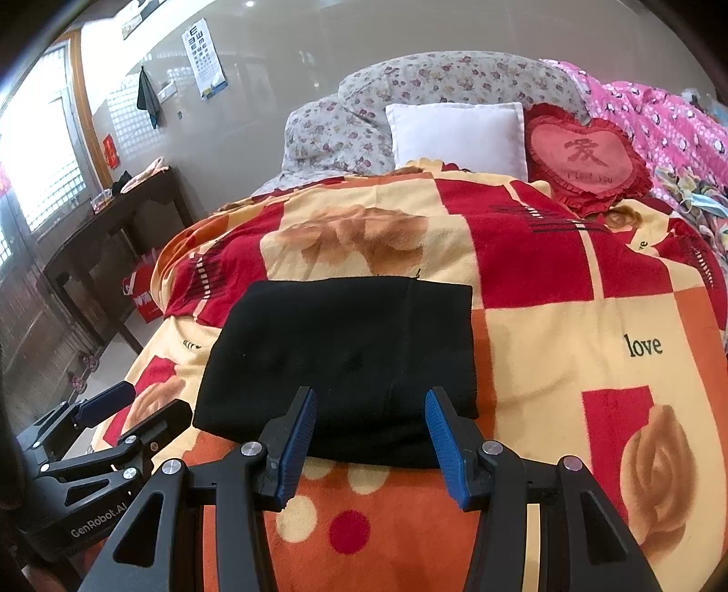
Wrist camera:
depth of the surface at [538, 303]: 24.0 cm
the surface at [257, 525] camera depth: 4.9 cm
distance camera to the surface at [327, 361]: 20.7 cm
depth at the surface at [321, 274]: 32.0 cm
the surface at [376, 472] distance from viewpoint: 18.1 cm
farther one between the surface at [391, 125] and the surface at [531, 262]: The surface at [391, 125]
